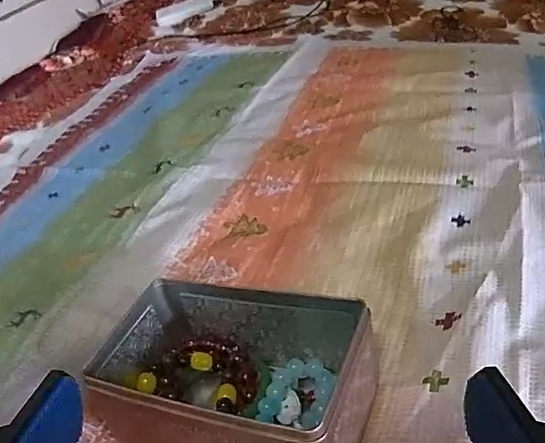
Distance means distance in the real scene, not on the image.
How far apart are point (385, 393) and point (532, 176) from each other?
0.274 meters

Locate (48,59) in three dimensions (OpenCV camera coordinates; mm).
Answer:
(-521, -379, 1081)

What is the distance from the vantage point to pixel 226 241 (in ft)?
1.497

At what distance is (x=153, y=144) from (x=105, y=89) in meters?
0.331

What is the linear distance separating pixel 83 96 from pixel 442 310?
2.569 ft

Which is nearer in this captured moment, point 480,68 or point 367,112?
point 367,112

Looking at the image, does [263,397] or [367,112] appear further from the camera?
[367,112]

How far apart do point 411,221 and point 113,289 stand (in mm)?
259

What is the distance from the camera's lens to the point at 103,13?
123.2 cm

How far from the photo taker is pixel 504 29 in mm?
800

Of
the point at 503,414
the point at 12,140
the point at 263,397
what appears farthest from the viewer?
the point at 12,140

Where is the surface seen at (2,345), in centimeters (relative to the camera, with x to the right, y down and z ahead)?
(-22.6, 10.1, 38.1)

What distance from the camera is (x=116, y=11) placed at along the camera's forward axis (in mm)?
1226

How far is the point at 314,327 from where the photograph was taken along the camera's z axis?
0.291m

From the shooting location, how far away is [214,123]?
2.197 ft

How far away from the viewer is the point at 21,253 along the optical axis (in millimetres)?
498

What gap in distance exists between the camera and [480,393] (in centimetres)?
10.5

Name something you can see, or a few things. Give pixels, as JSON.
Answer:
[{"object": "pale blue bead bracelet", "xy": [301, 389]}]
